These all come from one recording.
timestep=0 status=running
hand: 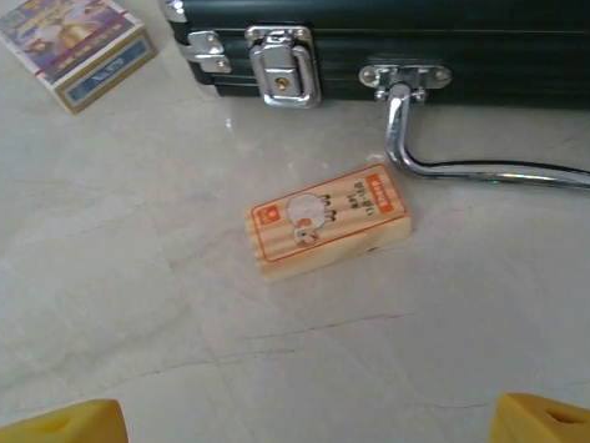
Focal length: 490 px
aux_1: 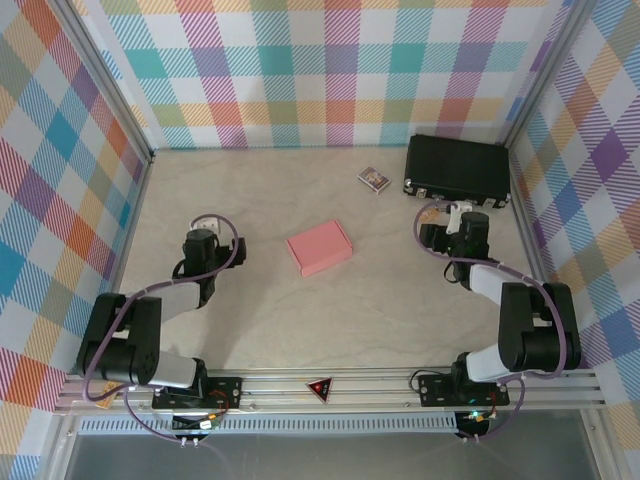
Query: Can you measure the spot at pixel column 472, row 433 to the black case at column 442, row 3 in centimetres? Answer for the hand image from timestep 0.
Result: 14.7
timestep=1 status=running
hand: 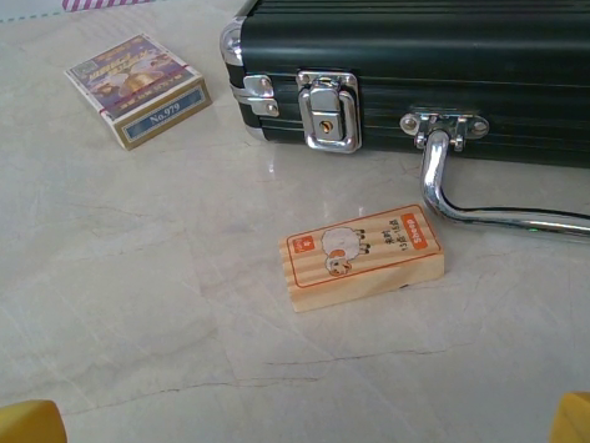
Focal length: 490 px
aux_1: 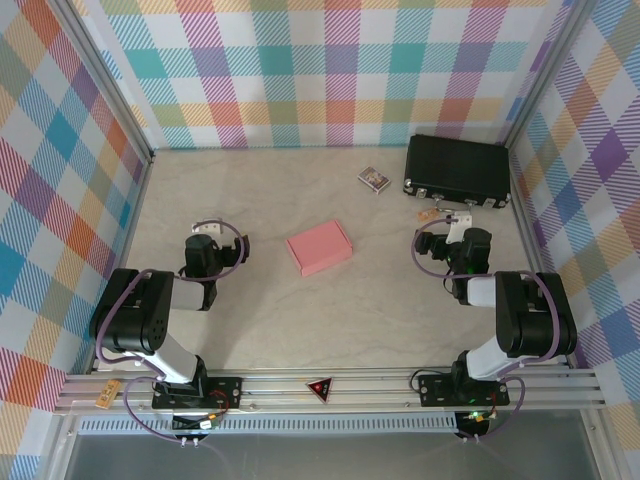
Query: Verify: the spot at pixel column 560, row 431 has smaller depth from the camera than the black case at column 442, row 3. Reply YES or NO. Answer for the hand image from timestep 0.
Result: YES
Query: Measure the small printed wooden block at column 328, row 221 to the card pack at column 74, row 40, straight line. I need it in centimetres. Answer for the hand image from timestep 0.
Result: 18.3
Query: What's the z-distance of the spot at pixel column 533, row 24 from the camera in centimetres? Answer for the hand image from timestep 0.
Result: 17.4
